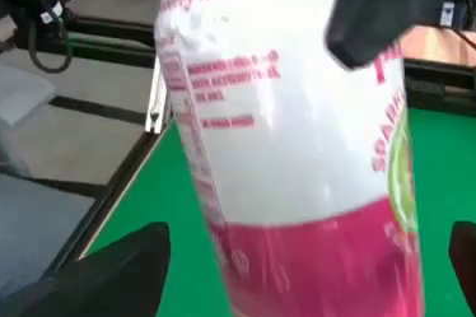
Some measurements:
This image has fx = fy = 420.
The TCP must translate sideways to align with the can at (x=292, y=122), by 0.008 m to the left.
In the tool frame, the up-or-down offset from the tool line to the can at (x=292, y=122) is 0.034 m up.
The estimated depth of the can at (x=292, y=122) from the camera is 0.091 m.
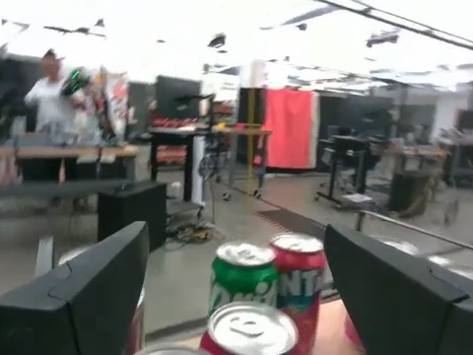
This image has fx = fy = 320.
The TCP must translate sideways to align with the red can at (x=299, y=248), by 0.085 m to the right.
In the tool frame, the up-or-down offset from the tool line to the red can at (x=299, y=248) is 0.128 m down.
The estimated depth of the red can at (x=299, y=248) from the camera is 0.339 m.
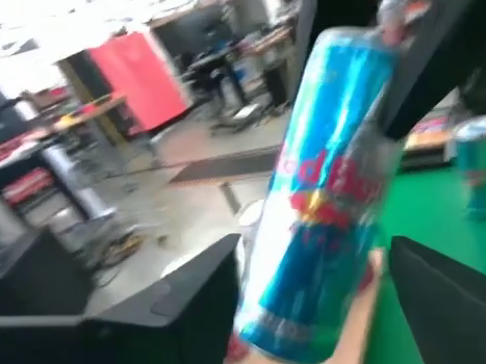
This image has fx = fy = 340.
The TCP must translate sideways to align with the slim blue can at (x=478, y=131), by 0.233 m to the right.
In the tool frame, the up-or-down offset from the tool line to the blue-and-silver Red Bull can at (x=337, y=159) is 0.023 m up.
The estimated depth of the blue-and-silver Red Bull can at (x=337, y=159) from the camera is 0.125 m.
